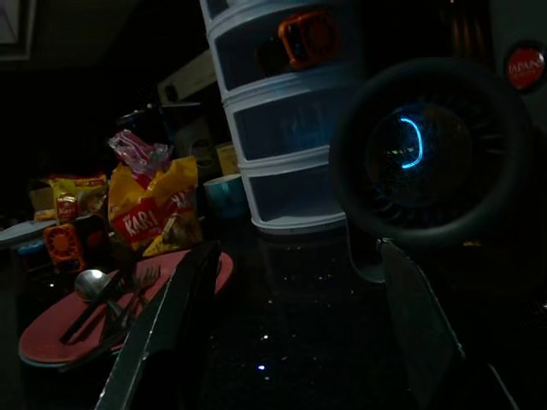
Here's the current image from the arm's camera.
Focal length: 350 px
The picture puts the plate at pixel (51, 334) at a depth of 0.332 m.
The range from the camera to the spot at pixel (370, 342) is 0.228 m.
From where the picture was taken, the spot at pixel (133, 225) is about 0.571 m away.
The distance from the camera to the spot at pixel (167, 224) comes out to 0.564 m.
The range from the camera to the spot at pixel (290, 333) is 0.263 m.
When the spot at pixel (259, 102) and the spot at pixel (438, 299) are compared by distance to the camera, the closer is the spot at pixel (438, 299).
